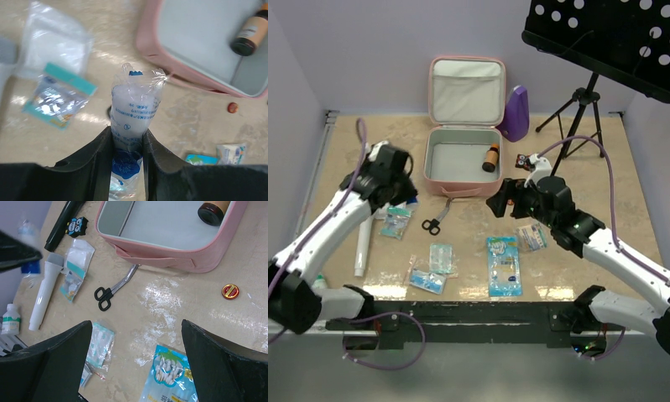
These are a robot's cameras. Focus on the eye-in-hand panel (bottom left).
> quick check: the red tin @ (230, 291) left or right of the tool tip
Right.
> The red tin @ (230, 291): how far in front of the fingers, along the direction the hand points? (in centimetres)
10.8 cm.
